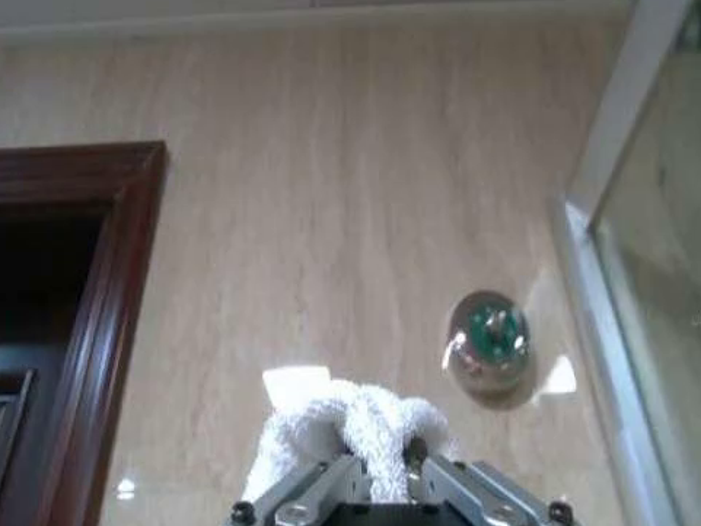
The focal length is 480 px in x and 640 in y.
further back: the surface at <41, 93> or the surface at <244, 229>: The surface at <41, 93>
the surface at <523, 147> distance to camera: 59cm
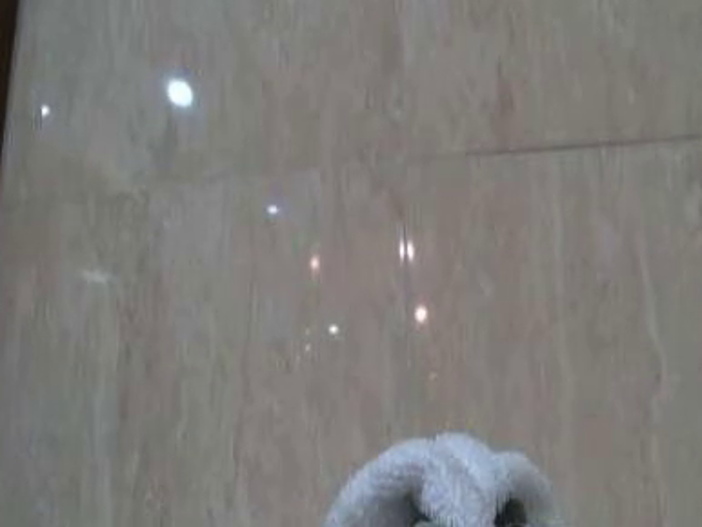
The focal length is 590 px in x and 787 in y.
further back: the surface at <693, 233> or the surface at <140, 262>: The surface at <140, 262>
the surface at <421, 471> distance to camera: 18cm
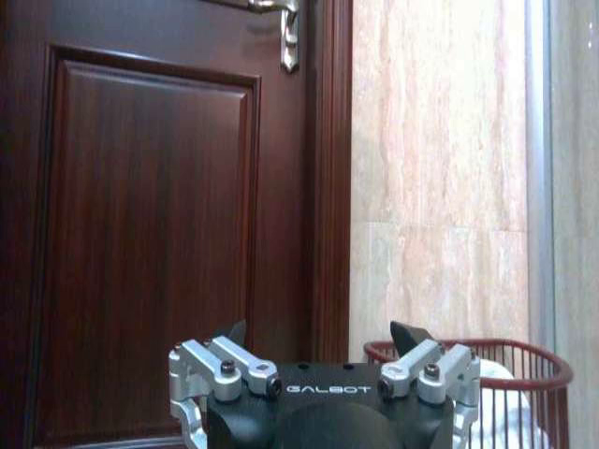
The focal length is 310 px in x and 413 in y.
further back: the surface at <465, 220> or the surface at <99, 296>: The surface at <465, 220>
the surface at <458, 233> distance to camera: 70cm
